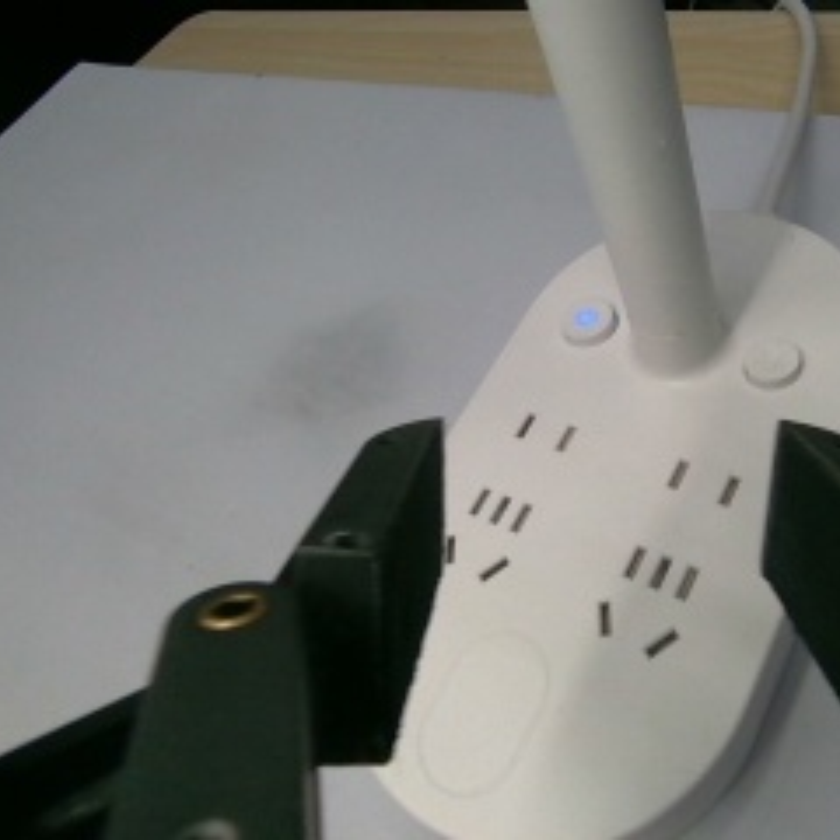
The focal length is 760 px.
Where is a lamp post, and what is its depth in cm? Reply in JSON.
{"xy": [631, 180], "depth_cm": 14.6}
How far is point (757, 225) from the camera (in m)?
0.215
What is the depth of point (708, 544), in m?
0.169
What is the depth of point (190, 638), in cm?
6.3
